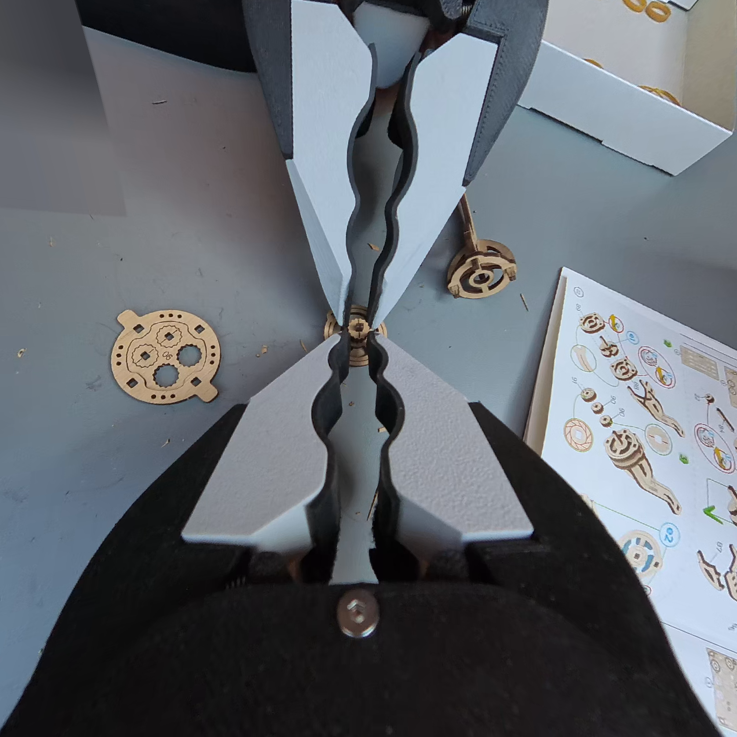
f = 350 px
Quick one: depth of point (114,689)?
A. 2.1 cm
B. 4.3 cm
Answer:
B. 4.3 cm
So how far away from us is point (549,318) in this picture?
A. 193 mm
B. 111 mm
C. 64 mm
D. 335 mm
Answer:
A. 193 mm
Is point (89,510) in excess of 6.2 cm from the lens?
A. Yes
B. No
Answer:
A. Yes
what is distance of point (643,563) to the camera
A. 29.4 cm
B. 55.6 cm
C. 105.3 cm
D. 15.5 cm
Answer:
D. 15.5 cm
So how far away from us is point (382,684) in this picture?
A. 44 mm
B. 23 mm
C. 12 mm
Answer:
A. 44 mm
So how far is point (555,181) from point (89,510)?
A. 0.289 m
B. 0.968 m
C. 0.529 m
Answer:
A. 0.289 m
